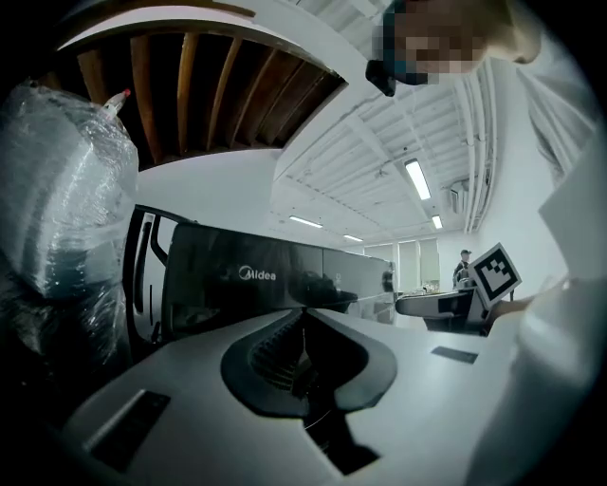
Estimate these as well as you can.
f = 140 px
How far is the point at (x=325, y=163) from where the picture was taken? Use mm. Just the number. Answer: 2266
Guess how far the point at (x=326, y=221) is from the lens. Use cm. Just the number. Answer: 463.7
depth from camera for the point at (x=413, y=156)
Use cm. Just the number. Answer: 157.0
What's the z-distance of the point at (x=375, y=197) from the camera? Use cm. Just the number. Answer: 306.4
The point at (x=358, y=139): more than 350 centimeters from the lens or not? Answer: No.
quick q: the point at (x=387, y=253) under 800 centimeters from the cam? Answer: Yes.
